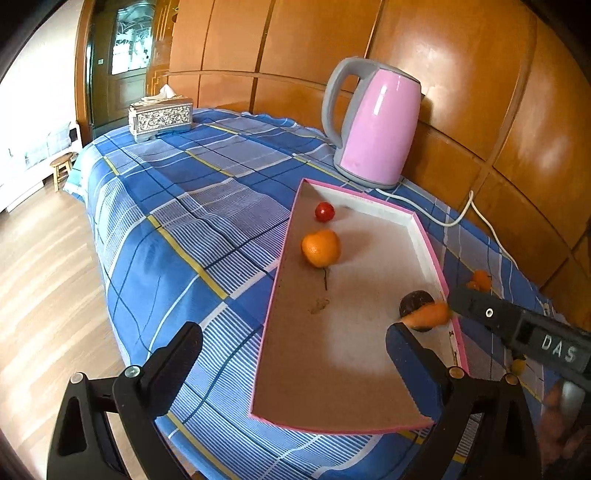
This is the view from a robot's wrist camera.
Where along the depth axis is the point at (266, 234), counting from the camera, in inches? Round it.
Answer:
10 in.
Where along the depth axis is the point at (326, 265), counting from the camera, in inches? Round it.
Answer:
9 in.
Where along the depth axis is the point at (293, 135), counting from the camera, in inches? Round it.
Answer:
22 in.
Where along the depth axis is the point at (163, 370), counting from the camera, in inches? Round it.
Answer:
3 in.
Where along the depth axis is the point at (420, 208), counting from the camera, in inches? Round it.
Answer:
16 in.
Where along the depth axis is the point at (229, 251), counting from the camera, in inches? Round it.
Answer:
9 in.
